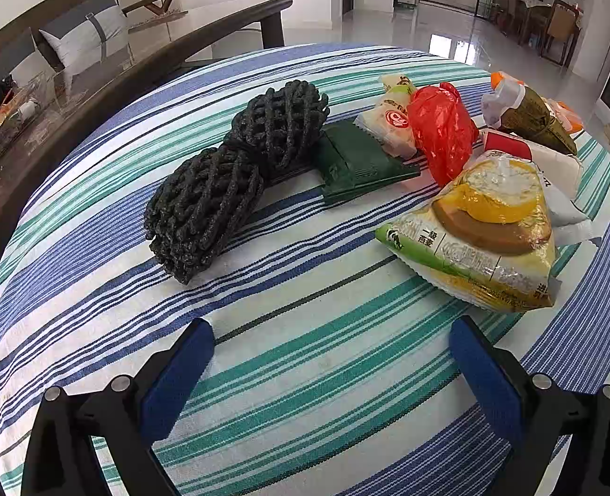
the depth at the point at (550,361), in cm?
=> 9 centimetres
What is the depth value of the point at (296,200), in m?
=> 0.16 metres
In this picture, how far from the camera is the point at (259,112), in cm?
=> 14 centimetres
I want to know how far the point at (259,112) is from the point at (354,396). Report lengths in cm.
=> 14 centimetres
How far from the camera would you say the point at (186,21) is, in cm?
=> 195 centimetres
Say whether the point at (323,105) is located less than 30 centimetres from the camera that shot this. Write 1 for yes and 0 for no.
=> 1
